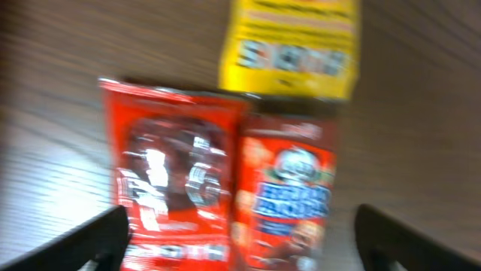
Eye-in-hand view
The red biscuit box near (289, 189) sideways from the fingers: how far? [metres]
right by 0.040

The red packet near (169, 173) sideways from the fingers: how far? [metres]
left by 0.054

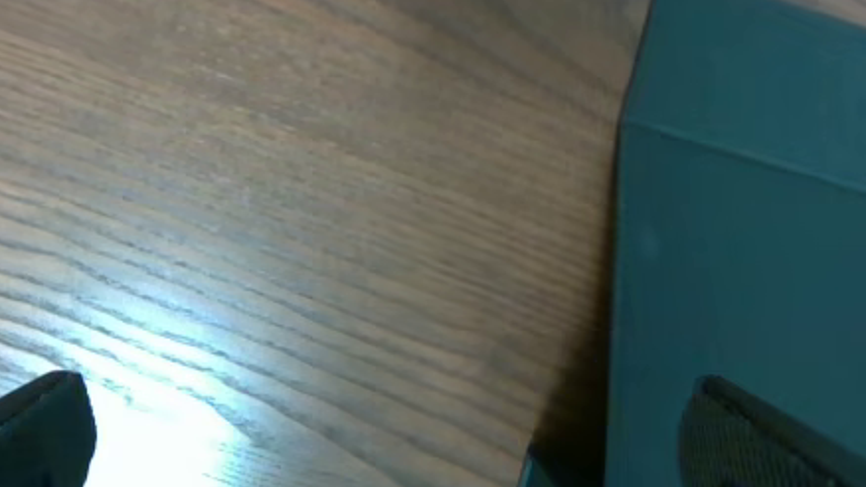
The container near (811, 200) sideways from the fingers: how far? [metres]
right by 0.210

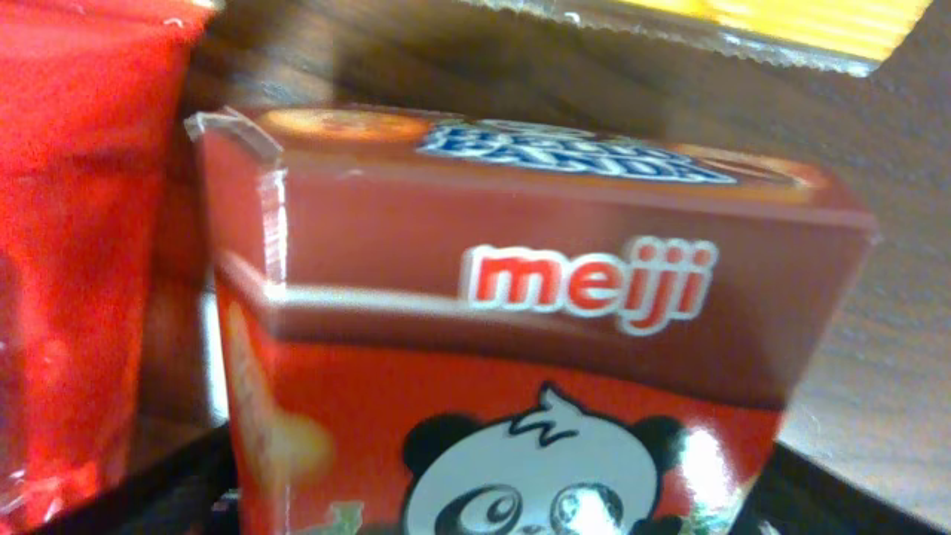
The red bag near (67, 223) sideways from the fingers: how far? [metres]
left by 0.061

